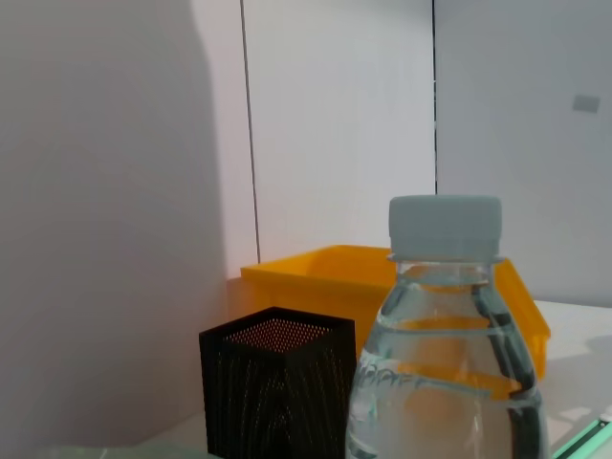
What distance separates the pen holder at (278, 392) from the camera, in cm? 32.6 centimetres.
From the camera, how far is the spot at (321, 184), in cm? 62.6 centimetres.
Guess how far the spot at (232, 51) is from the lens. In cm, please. 51.5 centimetres.
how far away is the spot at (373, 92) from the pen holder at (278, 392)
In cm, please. 46.6 centimetres.
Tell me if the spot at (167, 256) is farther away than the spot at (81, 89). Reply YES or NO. YES.
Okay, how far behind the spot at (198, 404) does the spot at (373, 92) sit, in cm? 20.0 centimetres.
